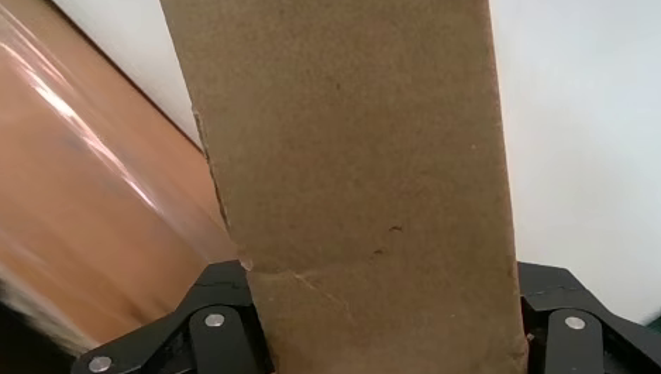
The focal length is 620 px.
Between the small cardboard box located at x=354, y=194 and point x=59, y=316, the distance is 13.2 cm.
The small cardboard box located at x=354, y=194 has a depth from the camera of 11.5 cm.
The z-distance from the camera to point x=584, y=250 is 42.9 cm.
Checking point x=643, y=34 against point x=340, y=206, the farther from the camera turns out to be point x=643, y=34.
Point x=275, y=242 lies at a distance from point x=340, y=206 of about 1.5 cm.
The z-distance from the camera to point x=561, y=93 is 39.0 cm.
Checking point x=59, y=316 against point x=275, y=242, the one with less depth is point x=275, y=242.
